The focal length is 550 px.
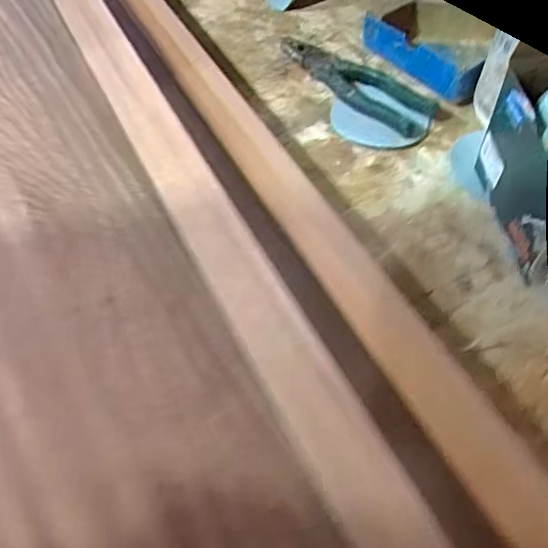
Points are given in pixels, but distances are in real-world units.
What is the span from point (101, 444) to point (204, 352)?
82 mm

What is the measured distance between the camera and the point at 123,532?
297 millimetres

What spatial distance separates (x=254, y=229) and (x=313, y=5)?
0.433 meters

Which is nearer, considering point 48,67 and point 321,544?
point 321,544

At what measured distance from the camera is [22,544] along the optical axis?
0.963 feet

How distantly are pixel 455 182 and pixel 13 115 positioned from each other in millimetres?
406

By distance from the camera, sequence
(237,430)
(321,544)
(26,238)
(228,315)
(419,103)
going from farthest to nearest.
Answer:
(419,103), (26,238), (228,315), (237,430), (321,544)

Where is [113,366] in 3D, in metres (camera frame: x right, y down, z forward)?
(-0.102, 0.059, 0.349)

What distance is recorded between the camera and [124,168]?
17.55 inches

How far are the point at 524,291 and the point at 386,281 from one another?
4.43 inches

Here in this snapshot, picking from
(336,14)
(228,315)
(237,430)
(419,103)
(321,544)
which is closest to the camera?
(321,544)

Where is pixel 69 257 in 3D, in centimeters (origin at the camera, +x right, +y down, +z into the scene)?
(-14.7, -1.2, 39.3)

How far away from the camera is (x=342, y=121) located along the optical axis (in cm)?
56.1

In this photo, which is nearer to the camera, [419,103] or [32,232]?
[32,232]

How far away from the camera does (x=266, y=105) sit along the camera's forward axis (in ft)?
1.897

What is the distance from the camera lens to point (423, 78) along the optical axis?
1.979ft

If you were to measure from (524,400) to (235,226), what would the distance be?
0.245 m

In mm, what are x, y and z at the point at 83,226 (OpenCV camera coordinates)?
(-141, -35, 408)

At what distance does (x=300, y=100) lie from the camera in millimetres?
587

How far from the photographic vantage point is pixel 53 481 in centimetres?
31.1

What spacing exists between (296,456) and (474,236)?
26.7cm

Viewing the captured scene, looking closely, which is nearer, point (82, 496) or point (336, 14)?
point (82, 496)

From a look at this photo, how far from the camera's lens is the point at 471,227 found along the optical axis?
19.18 inches
